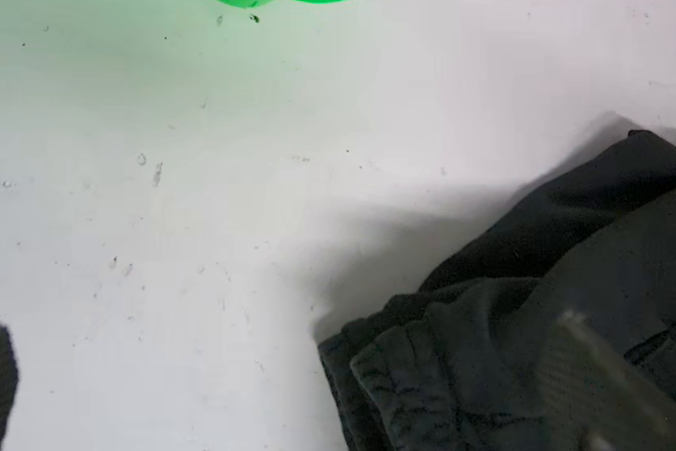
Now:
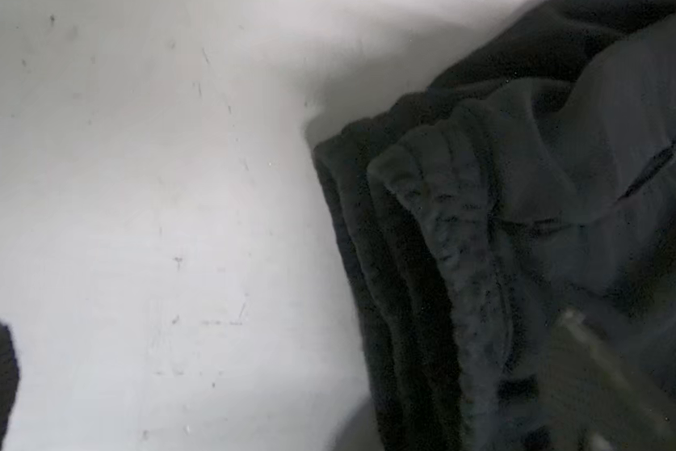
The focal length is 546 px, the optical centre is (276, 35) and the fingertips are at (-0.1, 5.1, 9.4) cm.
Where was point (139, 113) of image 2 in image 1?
[176, 328]
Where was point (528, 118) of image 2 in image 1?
[481, 320]
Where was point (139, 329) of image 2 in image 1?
out of view
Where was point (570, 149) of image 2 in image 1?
[519, 346]
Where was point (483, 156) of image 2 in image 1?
[440, 354]
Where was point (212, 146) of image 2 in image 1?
[233, 351]
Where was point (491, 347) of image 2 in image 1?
out of view
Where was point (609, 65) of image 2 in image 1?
[583, 257]
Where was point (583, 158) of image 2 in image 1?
[529, 355]
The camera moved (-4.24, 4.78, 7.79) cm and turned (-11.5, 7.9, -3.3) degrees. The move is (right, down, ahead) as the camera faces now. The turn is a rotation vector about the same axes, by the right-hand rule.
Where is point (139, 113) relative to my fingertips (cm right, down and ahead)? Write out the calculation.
In image 1: (176, 328)
Lens distortion: small, but non-square pixels can throw off triangulation
Estimated depth ≈ 19.9 cm
Right of the camera = (x - centre x) · depth / focal length = (139 - 276) · 19.9 / 546 = -5.0 cm
Down from the camera = (y - centre y) · depth / focal length = (113 - 35) · 19.9 / 546 = 2.8 cm
From the fingertips = (right, down, depth) - fingertips = (-5.0, 2.8, 19.9) - (-0.1, 5.1, 9.4) = (-4.9, -2.3, 10.5) cm
Is that point where the fingertips would close? no
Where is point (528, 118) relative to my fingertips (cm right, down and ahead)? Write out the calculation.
In image 1: (481, 320)
Lens distortion: small
With the camera's turn undone = (481, 320) rotated by (11.5, -7.9, 3.3) degrees = (375, 192)
Parallax in x = 375 - 528 = -153 px
Pixels from centre = 375 - 276 = 99 px
Depth = (focal length · move right - pixels from centre · move ahead) / parallax = (546 · (-4.24) - 99 · 7.79) / (-153) = (-2315.04 - 771.21) / (-153) = -3086.25 / (-153) = 20.2 cm
Right of the camera ≈ 9.4 cm
Down from the camera ≈ 2.9 cm
From the fingertips = (right, down, depth) - fingertips = (9.4, 2.9, 20.2) - (-0.1, 5.1, 9.4) = (9.5, -2.2, 10.8) cm
Is that point where the fingertips would close? no
